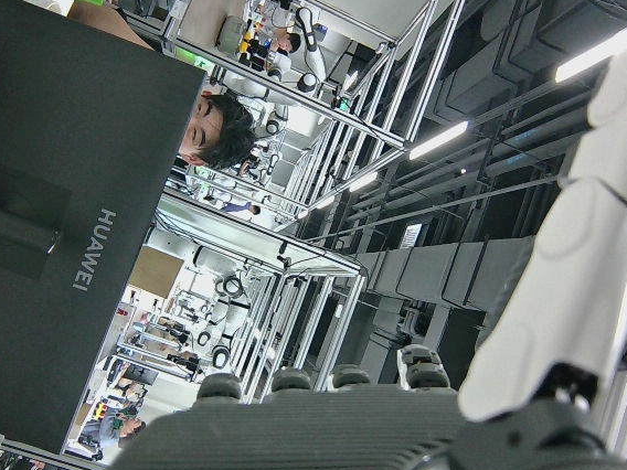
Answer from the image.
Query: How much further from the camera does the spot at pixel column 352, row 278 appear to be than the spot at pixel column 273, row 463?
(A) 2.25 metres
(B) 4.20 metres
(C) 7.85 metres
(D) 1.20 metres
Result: (A)
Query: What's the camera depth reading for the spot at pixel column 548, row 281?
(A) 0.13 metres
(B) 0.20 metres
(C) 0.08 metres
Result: (C)
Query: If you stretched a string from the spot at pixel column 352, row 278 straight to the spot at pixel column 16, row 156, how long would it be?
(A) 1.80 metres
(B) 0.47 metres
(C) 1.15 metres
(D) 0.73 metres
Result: (A)
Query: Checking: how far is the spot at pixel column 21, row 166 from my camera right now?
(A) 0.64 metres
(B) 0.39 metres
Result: (A)
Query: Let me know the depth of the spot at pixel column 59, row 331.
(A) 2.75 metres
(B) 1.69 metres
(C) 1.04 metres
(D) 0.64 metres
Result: (D)
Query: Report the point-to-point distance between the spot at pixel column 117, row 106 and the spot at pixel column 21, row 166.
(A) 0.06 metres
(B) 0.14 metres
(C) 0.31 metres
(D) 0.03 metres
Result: (B)
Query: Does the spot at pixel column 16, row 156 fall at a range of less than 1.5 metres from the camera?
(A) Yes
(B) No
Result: (A)
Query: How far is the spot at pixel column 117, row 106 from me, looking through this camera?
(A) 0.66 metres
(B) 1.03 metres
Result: (A)
